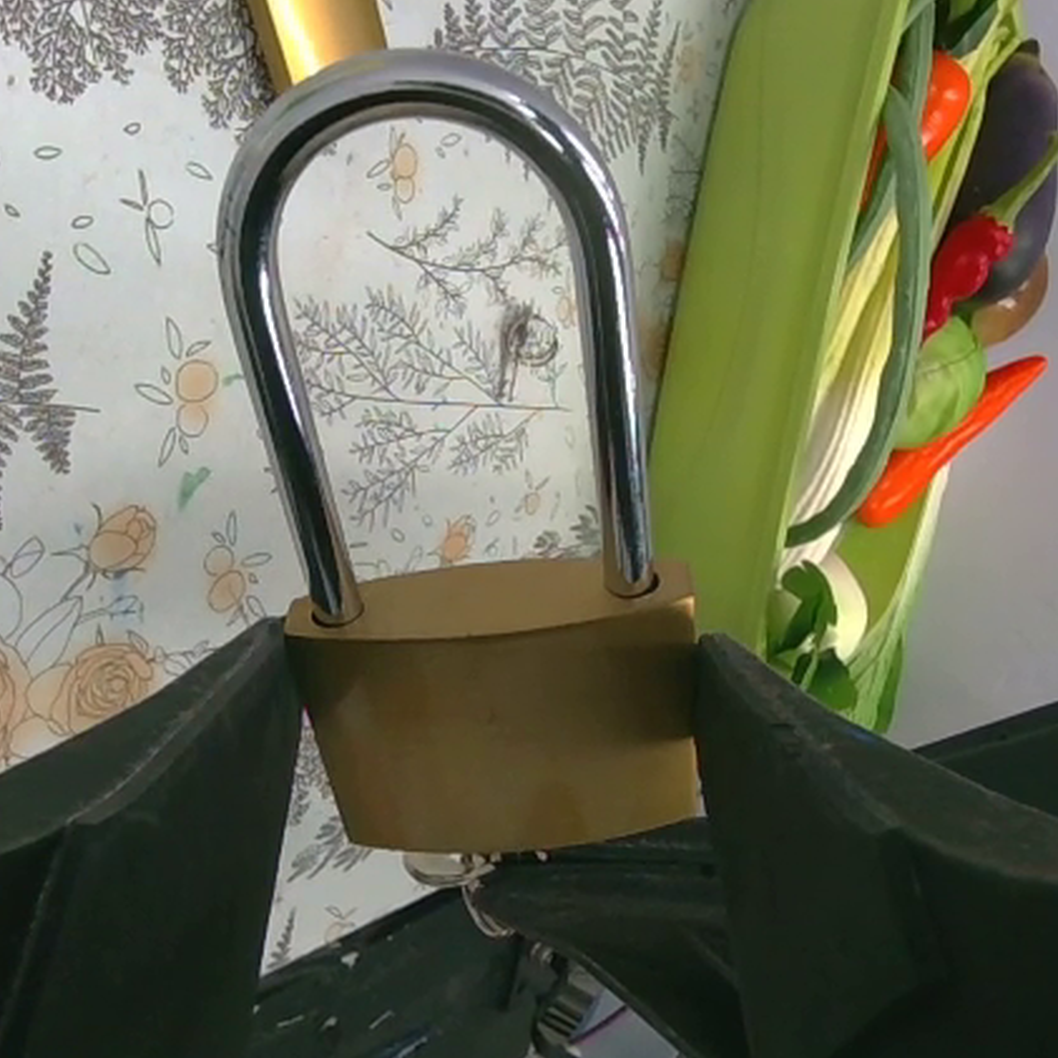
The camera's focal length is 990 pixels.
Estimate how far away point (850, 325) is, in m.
0.465
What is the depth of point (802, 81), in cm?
39.3
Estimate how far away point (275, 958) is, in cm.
33.8
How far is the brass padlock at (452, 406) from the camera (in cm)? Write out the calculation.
Actual size ≈ 10.7 cm
Endpoints: (388, 52), (532, 848)
Size in pixels = √((532 - 388)² + (848 - 52)²) = 809 px
Distance = focal length × actual size / size in pixels = 990 × 10.7 / 809 = 13.1 cm
